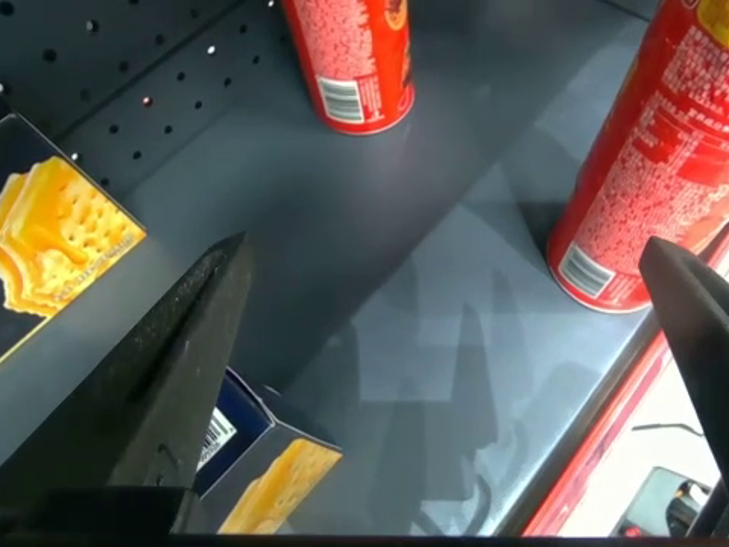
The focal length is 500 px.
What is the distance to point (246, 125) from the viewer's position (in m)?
0.331

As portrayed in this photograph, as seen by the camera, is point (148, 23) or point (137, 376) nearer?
point (137, 376)

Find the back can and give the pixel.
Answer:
(356, 61)

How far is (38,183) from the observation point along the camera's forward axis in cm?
25.1

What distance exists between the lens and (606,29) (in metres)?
0.339

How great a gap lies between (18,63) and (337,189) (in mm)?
165

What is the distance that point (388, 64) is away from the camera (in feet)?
0.911

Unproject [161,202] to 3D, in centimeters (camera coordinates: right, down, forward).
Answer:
(-12.5, -4.4, 31.8)

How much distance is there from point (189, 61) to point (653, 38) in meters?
0.254

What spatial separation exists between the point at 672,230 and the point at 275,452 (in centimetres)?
17.2

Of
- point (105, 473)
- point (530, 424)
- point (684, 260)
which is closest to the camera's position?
point (105, 473)

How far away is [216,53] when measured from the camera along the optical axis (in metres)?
0.312

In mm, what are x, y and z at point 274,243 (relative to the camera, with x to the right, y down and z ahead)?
(-52, -17, 293)

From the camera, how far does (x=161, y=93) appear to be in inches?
11.96

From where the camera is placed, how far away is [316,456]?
8.65 inches

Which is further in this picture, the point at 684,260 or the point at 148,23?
the point at 148,23

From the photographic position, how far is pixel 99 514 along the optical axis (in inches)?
2.48

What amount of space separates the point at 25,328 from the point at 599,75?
1.261 feet
